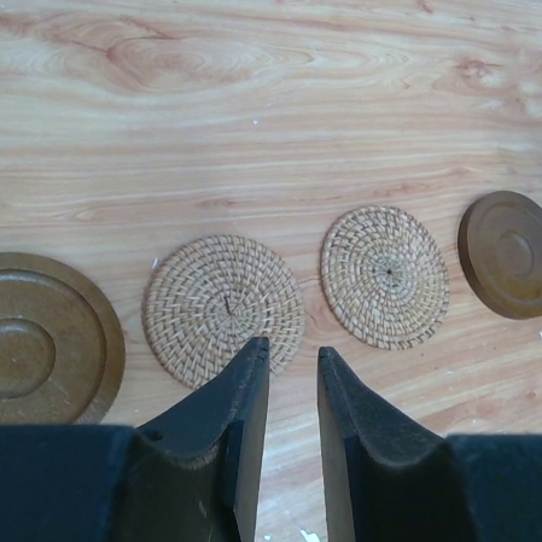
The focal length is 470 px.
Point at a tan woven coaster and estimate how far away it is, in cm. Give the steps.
Location: (384, 272)
Opposite edges: (385, 207), (385, 348)
Apparent size = 348 - 207 = 141 px
True size ≈ 10.5 cm
Depth = focal length × true size / apparent size = 470 × 10.5 / 141 = 35.0 cm
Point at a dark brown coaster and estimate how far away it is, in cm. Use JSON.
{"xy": [510, 242], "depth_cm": 38.8}
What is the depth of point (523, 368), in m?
0.376
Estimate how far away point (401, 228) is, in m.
0.352
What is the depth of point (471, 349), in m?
0.360
